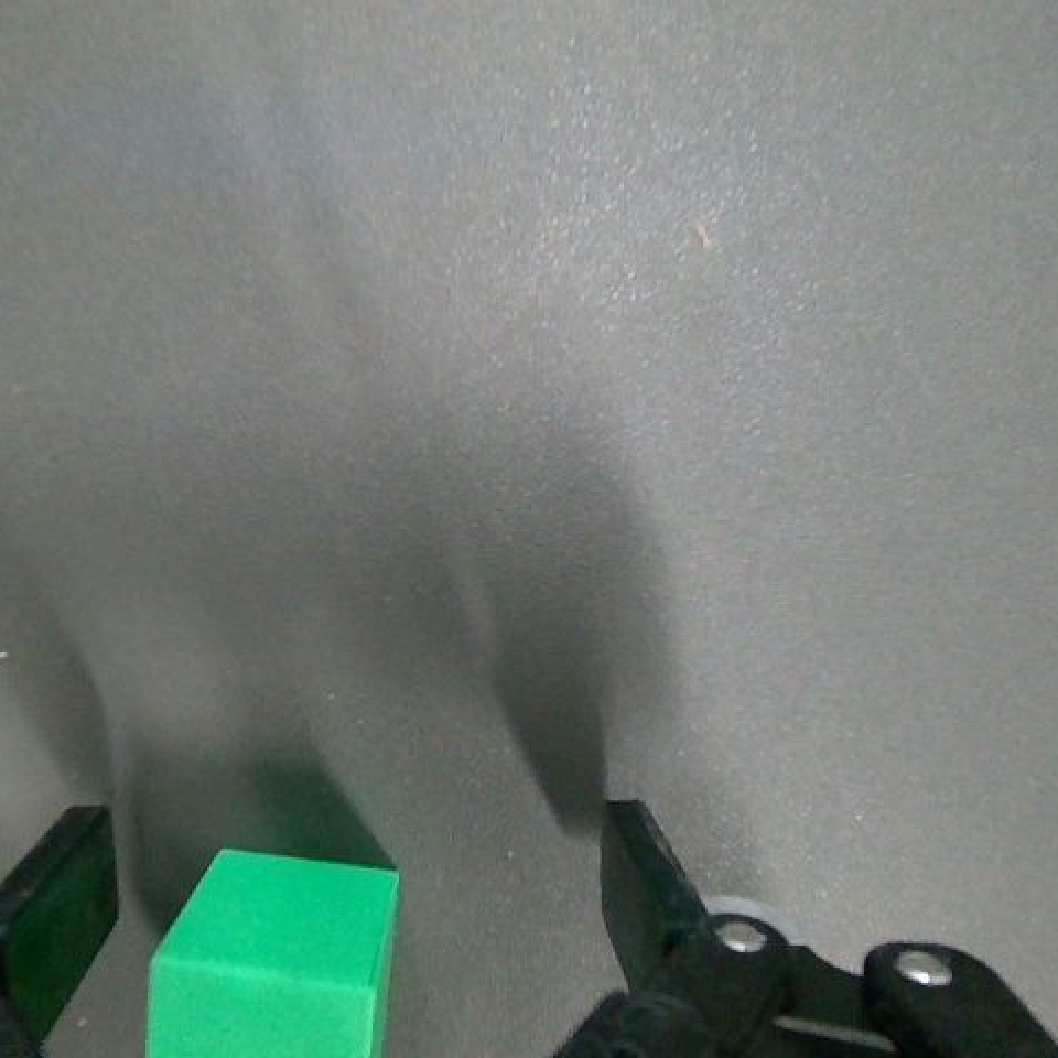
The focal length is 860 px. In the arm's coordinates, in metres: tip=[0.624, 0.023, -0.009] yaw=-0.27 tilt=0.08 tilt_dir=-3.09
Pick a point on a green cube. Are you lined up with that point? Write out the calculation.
Green cube: at (276, 959)
Going straight down, the gripper lands at: (361, 861)
Error right in the picture ≈ -0.008 m
Error up in the picture ≈ 0.003 m
Picture right, in the arm's axes = (cos(yaw), sin(yaw)) = (cos(-0.27), sin(-0.27)) = (0.964, -0.267)
Picture up, in the arm's axes = (-sin(yaw), cos(yaw)) = (0.267, 0.964)
Move = error right × picture right + error up × picture up = -0.008 × (0.964, -0.267) + 0.003 × (0.267, 0.964) = (-0.007, 0.005) m
New position = tip + move = (0.624, 0.023) + (-0.007, 0.005) = (0.617, 0.028) m
Length of the move = √((-0.007)² + 0.005²) = 0.009 m
Lined up (within 0.02 m)? 0.009 < 0.02, so yes
